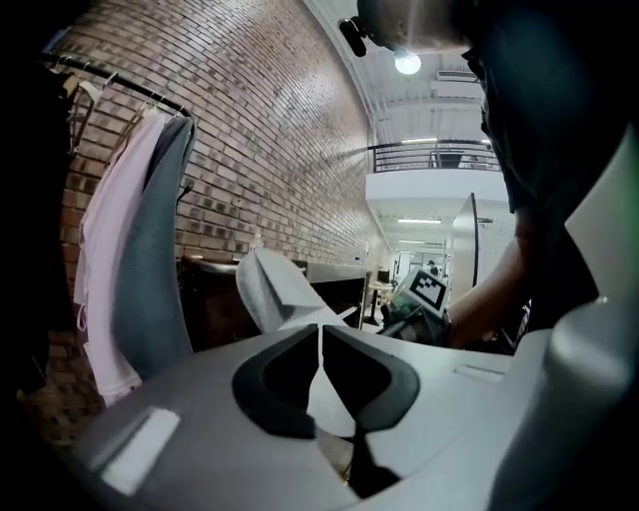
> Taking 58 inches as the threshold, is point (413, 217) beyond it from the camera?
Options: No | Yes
Yes
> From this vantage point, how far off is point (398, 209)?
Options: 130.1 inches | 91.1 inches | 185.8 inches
130.1 inches
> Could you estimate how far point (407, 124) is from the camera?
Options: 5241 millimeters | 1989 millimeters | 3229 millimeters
3229 millimeters
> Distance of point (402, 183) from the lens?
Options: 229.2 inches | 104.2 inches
104.2 inches
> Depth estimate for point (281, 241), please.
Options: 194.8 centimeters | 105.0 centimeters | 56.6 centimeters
105.0 centimeters
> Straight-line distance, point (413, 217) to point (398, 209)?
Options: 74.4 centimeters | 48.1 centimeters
74.4 centimeters
